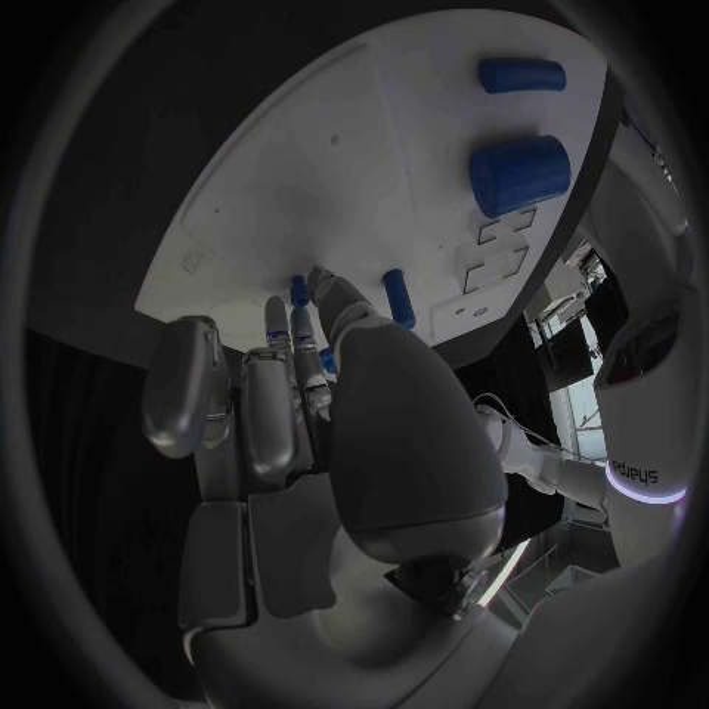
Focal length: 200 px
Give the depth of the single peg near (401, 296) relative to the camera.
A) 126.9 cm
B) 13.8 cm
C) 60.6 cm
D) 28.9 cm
B)
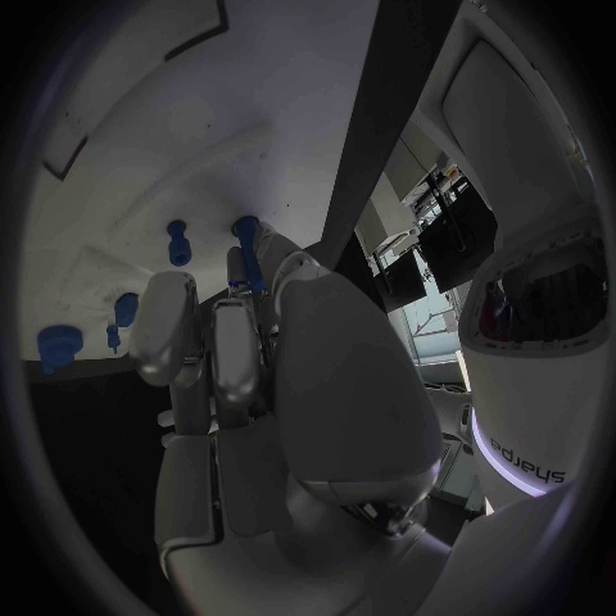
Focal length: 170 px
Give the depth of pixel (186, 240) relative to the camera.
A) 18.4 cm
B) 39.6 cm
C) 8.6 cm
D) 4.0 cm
C)
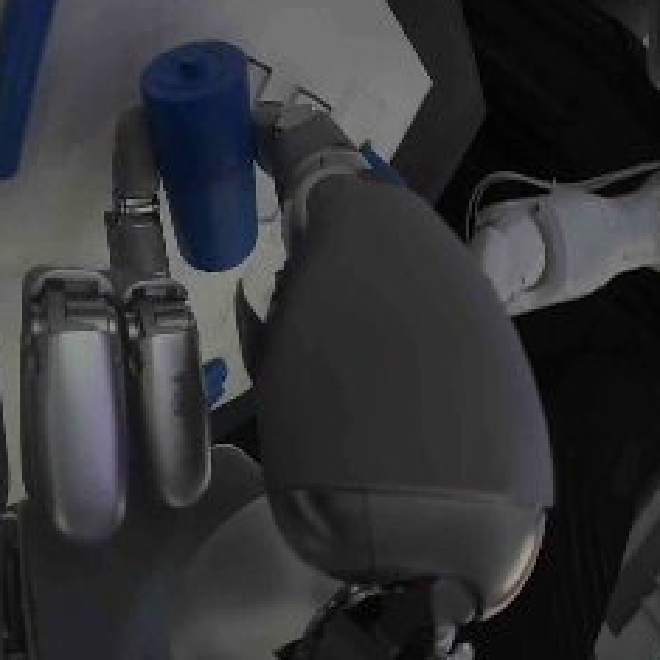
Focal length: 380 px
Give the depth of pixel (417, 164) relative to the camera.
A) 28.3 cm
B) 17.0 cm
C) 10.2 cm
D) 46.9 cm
D)
